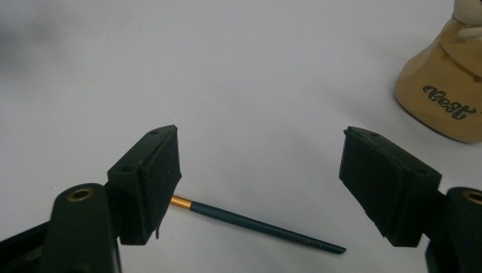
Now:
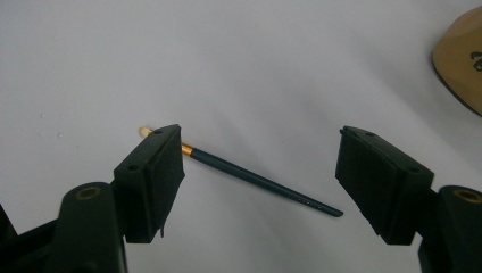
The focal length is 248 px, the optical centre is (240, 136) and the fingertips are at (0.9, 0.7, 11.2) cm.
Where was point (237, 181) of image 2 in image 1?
[236, 229]
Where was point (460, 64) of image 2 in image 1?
[418, 97]
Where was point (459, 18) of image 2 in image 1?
[407, 63]
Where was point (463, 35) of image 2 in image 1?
[412, 75]
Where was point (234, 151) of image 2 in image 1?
[232, 201]
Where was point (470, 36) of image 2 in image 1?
[417, 75]
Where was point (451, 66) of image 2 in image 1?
[412, 100]
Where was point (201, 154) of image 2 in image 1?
[201, 206]
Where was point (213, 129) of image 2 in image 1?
[210, 181]
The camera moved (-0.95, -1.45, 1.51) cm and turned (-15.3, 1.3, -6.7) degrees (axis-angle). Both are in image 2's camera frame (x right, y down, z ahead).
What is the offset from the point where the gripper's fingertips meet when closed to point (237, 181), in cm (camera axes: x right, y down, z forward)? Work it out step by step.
Same point in image 1: (236, 229)
Lens distortion: small
Without the rotation = (236, 229) rotated by (15.3, -1.3, 6.7) degrees = (224, 158)
Shift in y = 158 - 181 = -23 px
Pixels from centre = 158 - 136 = 22 px
Depth = (focal length · move down - pixels from centre · move ahead) / shift = (248 · (-1.45) - 22 · 1.51) / (-23) = (-359.6 - 33.22) / (-23) = -392.82 / (-23) = 17.1 cm
Right of the camera = (x - centre x) · depth / focal length = (237 - 240) · 17.1 / 248 = -0.2 cm
Down from the camera = (y - centre y) · depth / focal length = (181 - 136) · 17.1 / 248 = 3.1 cm
From the fingertips = (right, down, depth) - fingertips = (-0.2, 3.1, 17.1) - (0.9, 0.7, 11.2) = (-1.1, 2.4, 5.9) cm
Between the fingers? no
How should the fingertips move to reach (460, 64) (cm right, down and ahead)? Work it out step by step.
Same point in image 1: (418, 97)
Lens distortion: small
Without the rotation = (418, 97) rotated by (15.3, -1.3, 6.7) degrees = (429, 49)
Shift in x = 429 - 460 = -31 px
Pixels from centre = 429 - 240 = 189 px
Depth = (focal length · move right - pixels from centre · move ahead) / shift = (248 · (-0.95) - 189 · 1.51) / (-31) = (-235.6 - 285.39) / (-31) = -520.99 / (-31) = 16.8 cm
Right of the camera ≈ 15.1 cm
Down from the camera ≈ -4.9 cm
From the fingertips = (right, down, depth) - fingertips = (15.1, -4.9, 16.8) - (0.9, 0.7, 11.2) = (14.2, -5.6, 5.6) cm
Between the fingers? no
